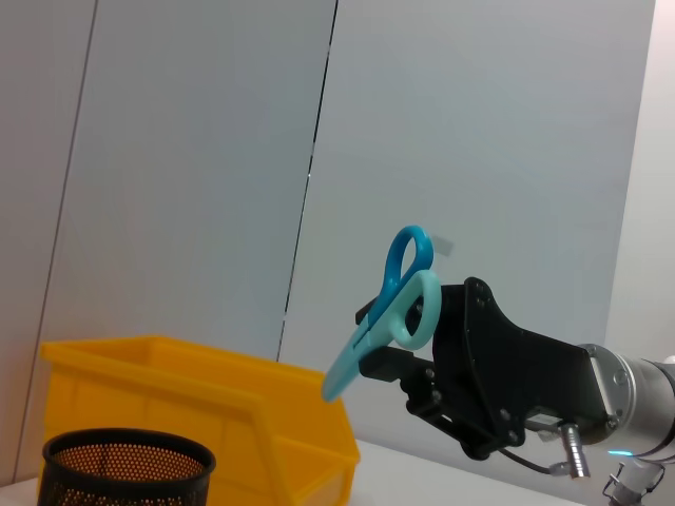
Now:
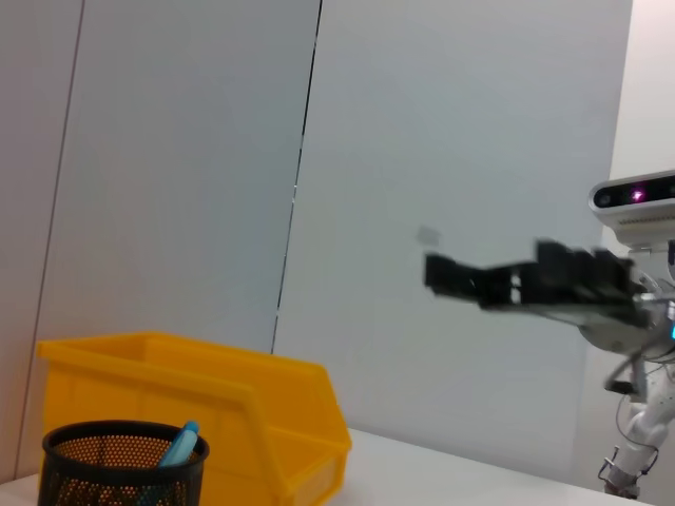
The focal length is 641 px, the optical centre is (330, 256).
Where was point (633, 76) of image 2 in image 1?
[646, 89]
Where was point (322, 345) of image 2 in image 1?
[329, 353]
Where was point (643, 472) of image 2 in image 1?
[649, 490]
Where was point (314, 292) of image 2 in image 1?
[323, 299]
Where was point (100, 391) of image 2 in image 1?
[104, 396]
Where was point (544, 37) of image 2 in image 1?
[564, 46]
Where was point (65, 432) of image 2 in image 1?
[67, 440]
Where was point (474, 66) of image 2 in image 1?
[491, 74]
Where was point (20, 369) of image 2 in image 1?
[22, 371]
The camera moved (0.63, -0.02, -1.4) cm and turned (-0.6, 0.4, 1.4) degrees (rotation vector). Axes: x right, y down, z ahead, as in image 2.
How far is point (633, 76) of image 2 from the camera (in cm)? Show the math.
Same point in image 1: (646, 89)
Lens distortion: small
Corrected for the turn = (646, 89) rotated by (0.6, -0.4, -1.4) degrees = (637, 75)
Shift in x = 637 - 633 = 4 px, too small to triangulate
Depth ≈ 240.8 cm
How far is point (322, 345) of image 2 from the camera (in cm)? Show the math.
Same point in image 1: (329, 353)
Lens distortion: small
Corrected for the turn = (329, 353) rotated by (0.6, -0.4, -1.4) degrees = (327, 346)
Shift in x = 327 - 322 = 5 px, too small to triangulate
Depth ≈ 88.8 cm
